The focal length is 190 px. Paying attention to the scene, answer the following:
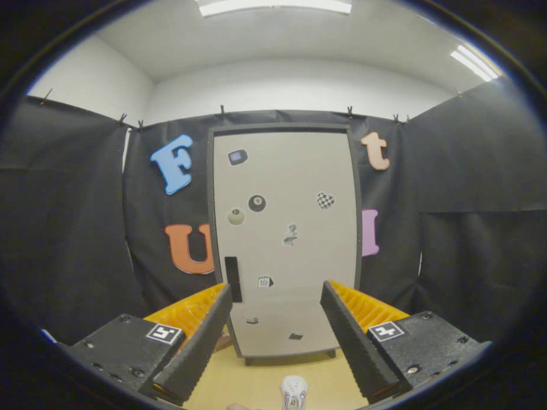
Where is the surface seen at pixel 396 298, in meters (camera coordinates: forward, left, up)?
(0.989, -0.850, -0.717)

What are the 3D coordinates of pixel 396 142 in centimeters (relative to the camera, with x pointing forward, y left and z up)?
(107.2, -83.5, 50.3)

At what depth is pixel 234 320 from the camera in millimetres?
478

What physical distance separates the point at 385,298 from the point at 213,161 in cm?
133.0

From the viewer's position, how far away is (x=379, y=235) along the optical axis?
1.030 metres

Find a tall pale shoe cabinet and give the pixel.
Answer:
(284, 242)

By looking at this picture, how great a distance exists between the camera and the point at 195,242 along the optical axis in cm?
95.3

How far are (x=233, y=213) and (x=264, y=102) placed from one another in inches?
45.21

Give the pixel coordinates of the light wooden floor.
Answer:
(253, 381)

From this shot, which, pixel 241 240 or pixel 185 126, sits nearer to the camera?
pixel 241 240

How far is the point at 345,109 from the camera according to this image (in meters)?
1.182

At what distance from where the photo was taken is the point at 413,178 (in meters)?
1.031

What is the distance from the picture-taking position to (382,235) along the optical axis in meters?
1.033

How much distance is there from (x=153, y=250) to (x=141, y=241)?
0.319 feet

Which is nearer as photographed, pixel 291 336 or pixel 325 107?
pixel 291 336

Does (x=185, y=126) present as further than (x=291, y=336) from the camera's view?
Yes

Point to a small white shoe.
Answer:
(294, 394)

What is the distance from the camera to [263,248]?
0.479 meters

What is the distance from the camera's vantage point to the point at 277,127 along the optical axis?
0.503 m

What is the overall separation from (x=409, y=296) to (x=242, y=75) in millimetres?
2397

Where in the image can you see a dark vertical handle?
(233, 279)
